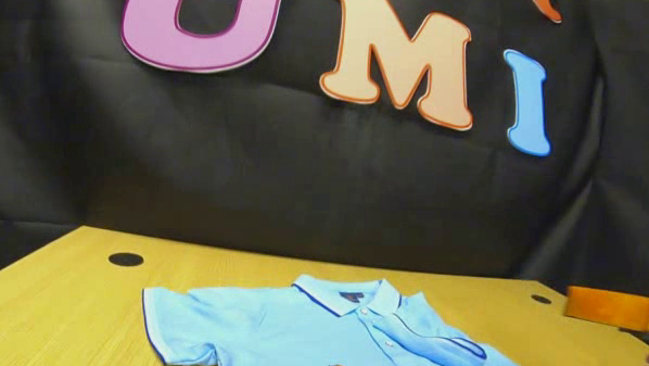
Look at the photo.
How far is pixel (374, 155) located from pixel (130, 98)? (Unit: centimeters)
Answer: Approximately 44.0 centimeters.
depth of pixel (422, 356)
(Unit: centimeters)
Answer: Looks like 31.6 centimeters.
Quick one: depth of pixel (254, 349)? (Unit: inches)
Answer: Pixel (254, 349) sits about 10.9 inches away.
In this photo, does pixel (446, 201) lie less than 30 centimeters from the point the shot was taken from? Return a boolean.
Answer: false
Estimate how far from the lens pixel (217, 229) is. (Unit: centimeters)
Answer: That's 57.8 centimeters.
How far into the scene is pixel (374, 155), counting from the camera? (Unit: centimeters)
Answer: It's about 62.1 centimeters away.
